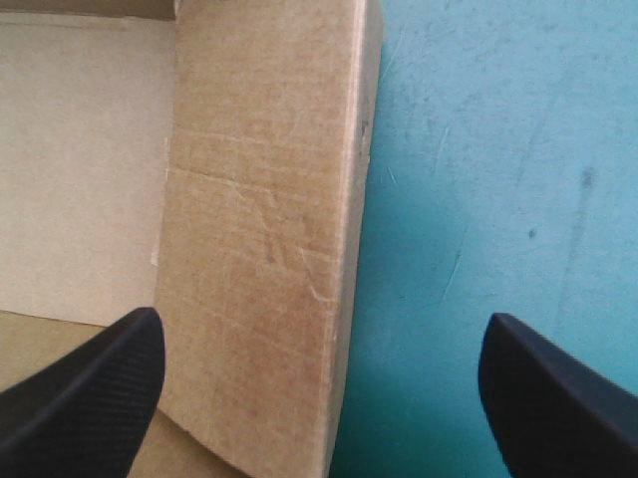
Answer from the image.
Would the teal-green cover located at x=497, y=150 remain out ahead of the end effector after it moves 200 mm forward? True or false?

false

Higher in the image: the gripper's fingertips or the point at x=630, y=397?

In the image, the gripper's fingertips appear higher than the point at x=630, y=397.

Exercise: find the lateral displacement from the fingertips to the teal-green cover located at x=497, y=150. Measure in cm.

Should be 8.9 cm right.

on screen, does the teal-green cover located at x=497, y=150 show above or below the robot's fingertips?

In the picture, the teal-green cover located at x=497, y=150 is above the robot's fingertips.

